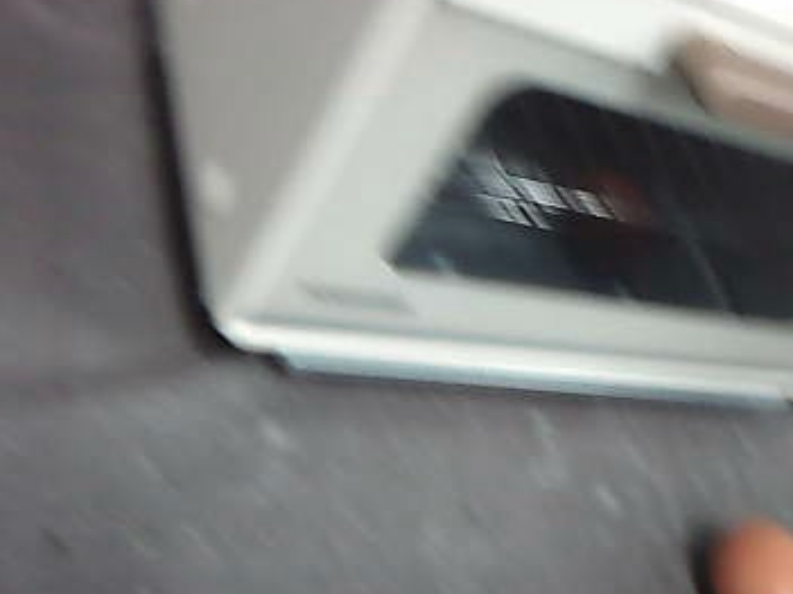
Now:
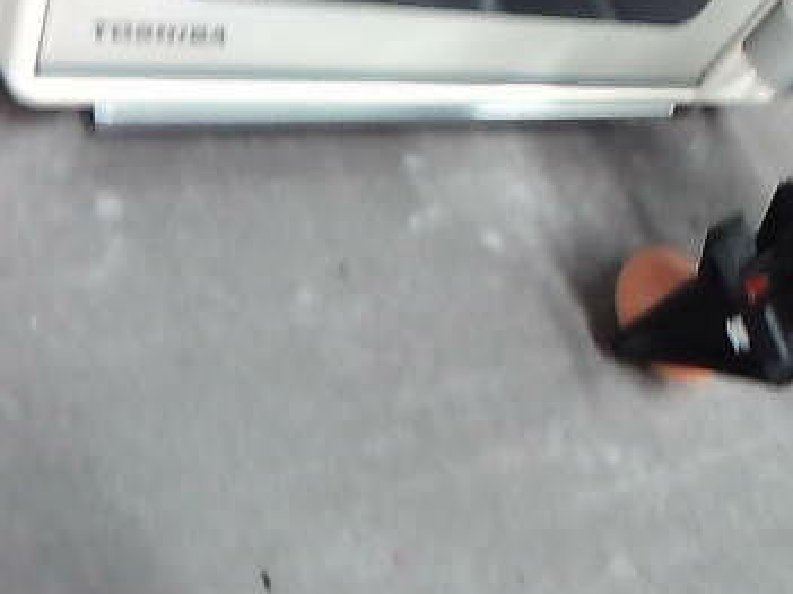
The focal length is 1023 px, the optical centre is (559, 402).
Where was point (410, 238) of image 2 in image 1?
[530, 489]
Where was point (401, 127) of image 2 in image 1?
[531, 389]
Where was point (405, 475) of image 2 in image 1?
out of view
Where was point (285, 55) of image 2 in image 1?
[446, 322]
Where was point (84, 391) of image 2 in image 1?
out of view
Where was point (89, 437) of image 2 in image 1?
out of view
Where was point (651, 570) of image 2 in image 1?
out of view
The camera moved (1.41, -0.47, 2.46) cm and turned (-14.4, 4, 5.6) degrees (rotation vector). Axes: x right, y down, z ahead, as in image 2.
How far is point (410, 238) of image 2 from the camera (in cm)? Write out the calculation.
Same point in image 1: (530, 489)
Lens distortion: small
With the camera's turn undone = (530, 489) rotated by (14.4, -4, -5.6) degrees = (453, 236)
Disparity in x = 453 - 410 = 43 px
Pixels from centre = 453 - 559 = -106 px
Depth = (focal length * move right - pixels from centre * move ahead) / disparity = (1023 * 1.41 - (-106) * 2.46) / 43 = (1442.43 - (-260.76)) / 43 = 1703.19 / 43 = 39.6 cm
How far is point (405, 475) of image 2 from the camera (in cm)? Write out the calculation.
Same point in image 1: out of view, so can't triangulate
Estimated depth ~ 35.2 cm
